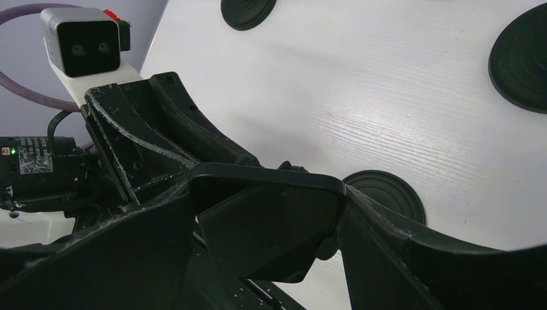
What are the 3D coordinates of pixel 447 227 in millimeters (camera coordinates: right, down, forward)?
(189, 79, 295)

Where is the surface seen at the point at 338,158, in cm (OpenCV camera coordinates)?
(8.8, 0.6, 36.4)

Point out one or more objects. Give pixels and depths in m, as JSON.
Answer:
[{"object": "phone", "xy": [268, 223], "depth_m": 0.133}]

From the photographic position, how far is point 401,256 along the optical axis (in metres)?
0.073

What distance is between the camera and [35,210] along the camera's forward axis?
0.829 feet

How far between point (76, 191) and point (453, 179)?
0.377 metres

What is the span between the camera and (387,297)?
0.082 m

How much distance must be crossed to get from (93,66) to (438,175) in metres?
0.346

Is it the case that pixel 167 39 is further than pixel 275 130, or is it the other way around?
pixel 167 39

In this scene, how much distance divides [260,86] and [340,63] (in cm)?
13.0

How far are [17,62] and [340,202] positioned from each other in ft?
2.117

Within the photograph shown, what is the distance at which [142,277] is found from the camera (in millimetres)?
83

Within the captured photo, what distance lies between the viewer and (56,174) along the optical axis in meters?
0.232

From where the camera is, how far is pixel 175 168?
0.184m

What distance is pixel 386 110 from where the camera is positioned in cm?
34.2

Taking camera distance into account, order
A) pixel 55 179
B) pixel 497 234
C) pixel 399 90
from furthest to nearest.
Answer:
pixel 399 90 → pixel 497 234 → pixel 55 179

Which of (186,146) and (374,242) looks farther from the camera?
(186,146)

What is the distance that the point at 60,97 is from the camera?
570mm
